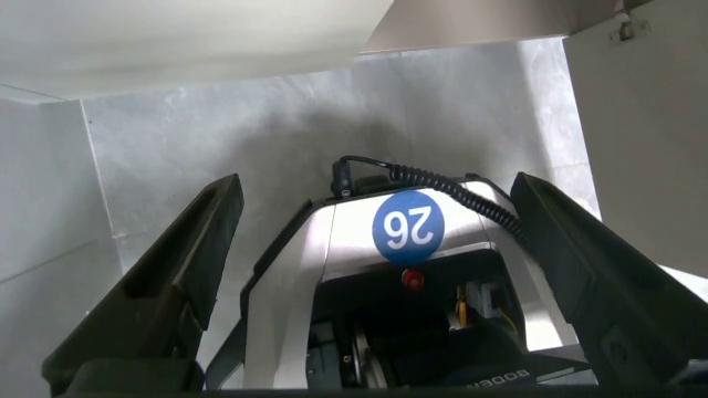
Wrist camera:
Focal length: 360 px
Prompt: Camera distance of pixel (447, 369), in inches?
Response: 14.2 inches

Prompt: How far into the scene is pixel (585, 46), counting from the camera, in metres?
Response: 0.548 metres

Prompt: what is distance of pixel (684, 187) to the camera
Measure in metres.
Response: 0.482 metres

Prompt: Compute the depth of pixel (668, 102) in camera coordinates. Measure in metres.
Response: 0.464 metres

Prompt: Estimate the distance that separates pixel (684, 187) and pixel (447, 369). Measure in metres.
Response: 0.420 metres

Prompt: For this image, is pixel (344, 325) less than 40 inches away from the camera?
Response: yep

